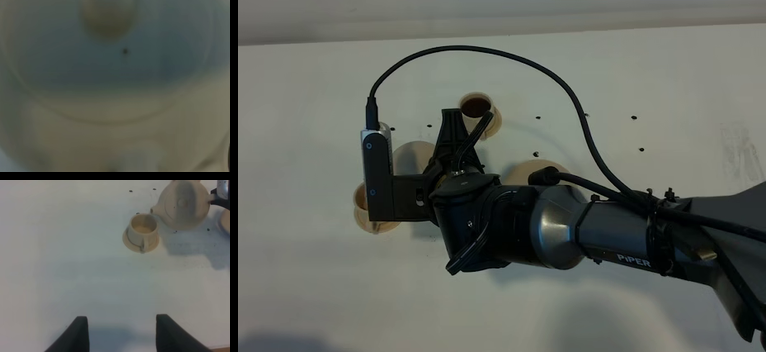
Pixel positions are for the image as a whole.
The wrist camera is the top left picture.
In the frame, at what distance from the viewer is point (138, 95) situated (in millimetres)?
131

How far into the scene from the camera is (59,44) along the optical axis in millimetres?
134

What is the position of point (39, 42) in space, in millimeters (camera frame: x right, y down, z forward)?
(-23, -13, 134)

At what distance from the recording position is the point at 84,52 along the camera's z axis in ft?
0.440

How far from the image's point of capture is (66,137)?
0.130 metres

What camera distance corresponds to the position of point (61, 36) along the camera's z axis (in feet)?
0.442

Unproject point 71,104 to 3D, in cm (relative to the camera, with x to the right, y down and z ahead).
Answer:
(-1.3, 0.6, 13.0)

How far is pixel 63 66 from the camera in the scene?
5.22 inches

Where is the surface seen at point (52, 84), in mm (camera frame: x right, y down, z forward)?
(-19, 0, 131)

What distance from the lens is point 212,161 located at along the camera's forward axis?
0.253 metres

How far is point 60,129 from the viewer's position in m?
0.130

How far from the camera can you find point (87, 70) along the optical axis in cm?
13.2
